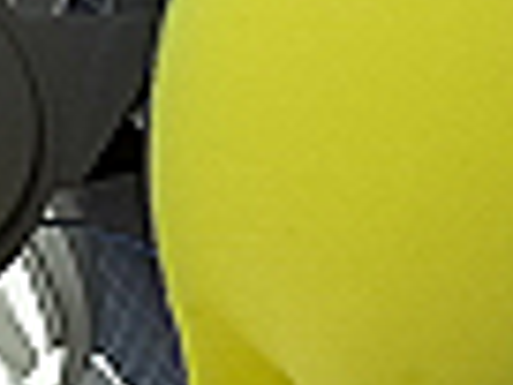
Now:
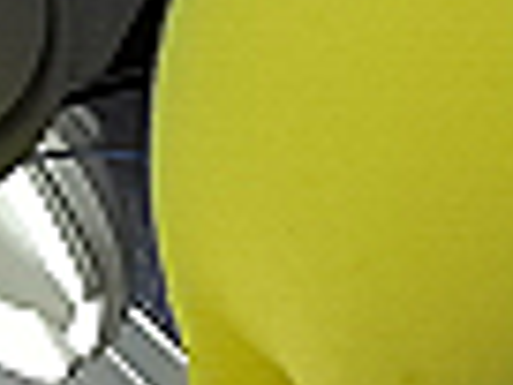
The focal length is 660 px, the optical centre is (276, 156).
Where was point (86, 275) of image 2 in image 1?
[53, 327]
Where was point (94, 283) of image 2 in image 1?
[58, 334]
